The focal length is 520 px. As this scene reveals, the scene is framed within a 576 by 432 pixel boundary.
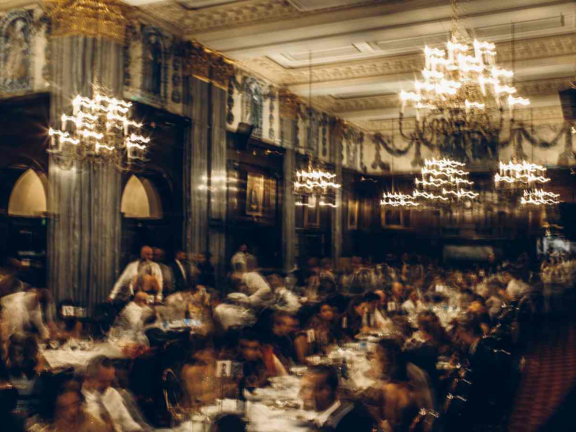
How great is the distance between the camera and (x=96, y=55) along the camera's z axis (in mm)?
6439

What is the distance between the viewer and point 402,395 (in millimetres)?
3120

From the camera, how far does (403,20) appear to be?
7.19 m

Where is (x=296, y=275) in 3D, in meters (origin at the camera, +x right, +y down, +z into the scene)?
(0.16, 1.14, 9.96)

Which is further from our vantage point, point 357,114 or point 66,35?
point 357,114

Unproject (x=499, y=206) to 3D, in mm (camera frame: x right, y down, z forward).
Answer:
(3466, -159, 8647)

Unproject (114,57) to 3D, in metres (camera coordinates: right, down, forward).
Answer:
(-2.22, -2.04, 6.69)

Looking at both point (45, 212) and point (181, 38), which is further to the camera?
point (181, 38)

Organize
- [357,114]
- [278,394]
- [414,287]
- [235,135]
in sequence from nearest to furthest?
[278,394] → [414,287] → [235,135] → [357,114]

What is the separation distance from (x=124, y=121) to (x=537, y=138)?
6.33 m

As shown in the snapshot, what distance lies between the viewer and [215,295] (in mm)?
8088

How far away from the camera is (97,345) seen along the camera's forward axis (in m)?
4.64

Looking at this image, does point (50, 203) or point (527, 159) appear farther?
point (527, 159)

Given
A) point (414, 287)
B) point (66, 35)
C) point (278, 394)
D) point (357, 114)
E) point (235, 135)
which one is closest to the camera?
point (278, 394)

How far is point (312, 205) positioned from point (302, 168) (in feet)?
2.67

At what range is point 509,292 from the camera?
758 cm

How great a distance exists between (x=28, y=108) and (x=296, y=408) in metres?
4.97

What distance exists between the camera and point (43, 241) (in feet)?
21.2

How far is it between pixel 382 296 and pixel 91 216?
3.76m

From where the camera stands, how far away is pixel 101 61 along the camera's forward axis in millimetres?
6486

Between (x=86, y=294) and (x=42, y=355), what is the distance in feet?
7.62

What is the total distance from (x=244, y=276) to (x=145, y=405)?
536 centimetres

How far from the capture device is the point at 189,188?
839 centimetres
